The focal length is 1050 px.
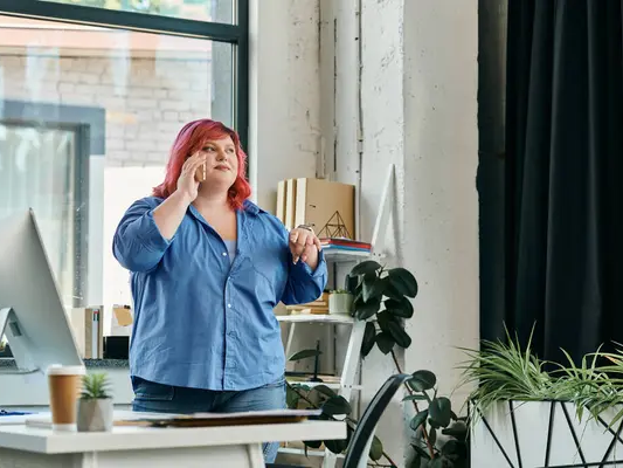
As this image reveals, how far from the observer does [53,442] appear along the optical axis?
164cm

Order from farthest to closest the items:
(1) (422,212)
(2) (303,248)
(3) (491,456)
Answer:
(1) (422,212)
(3) (491,456)
(2) (303,248)

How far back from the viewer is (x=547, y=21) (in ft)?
13.8

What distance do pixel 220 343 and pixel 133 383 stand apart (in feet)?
0.87

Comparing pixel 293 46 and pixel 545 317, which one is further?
pixel 293 46

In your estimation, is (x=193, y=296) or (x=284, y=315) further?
(x=284, y=315)

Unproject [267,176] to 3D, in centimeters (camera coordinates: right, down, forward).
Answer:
(-20, -26, 479)

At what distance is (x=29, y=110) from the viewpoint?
4.53 m

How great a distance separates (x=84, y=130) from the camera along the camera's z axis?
15.2 feet

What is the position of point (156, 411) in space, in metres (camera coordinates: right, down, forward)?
(-0.40, 0.46, 2.71)

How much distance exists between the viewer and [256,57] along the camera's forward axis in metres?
4.85

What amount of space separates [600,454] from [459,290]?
131 cm

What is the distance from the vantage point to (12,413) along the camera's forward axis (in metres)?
2.34

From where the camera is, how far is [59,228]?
4.56 metres

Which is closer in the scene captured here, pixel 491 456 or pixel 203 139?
pixel 203 139

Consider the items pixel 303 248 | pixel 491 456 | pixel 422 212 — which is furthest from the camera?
pixel 422 212

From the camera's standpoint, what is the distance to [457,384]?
436cm

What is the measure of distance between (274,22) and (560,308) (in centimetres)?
192

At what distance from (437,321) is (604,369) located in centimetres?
118

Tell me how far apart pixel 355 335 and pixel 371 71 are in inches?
46.1

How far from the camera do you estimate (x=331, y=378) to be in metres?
4.40

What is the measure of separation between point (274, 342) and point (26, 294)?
860 millimetres

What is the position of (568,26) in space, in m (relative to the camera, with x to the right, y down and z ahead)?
(1.00, -0.80, 4.08)
